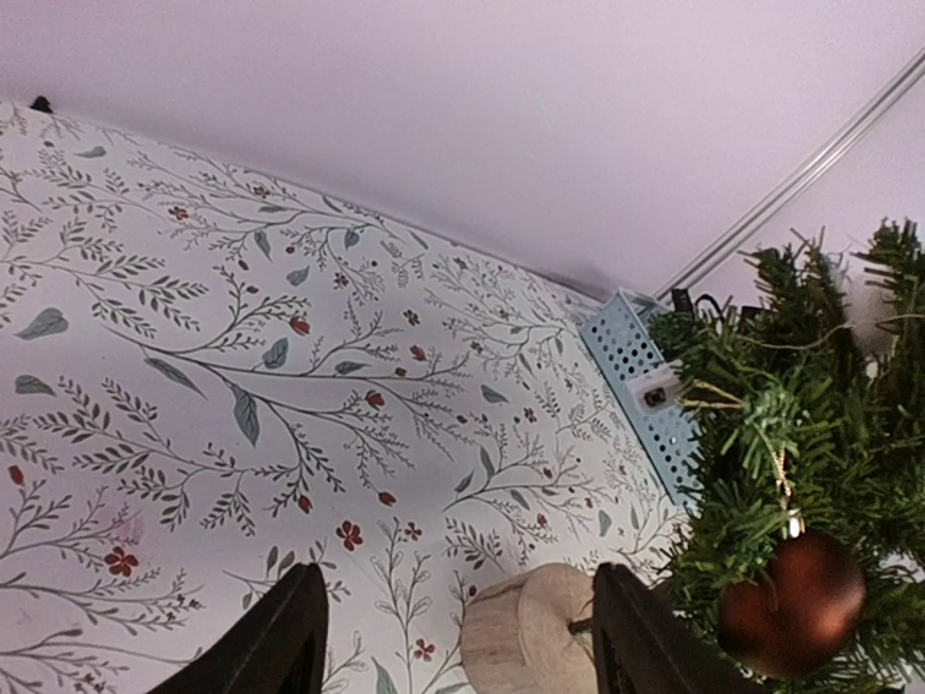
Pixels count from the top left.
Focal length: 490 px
- If the red ball @ (785, 628) were slid straight toward the stump @ (522, 649), would it move right or left across the image?
- Left
- Pushing the red ball @ (785, 628) leftward: does that bring it nearer the image centre?
- Yes
- In a depth visualization where nearer surfaces are drawn brighter, which would appear darker, the stump @ (522, 649) or the red ball @ (785, 628)?
- The stump
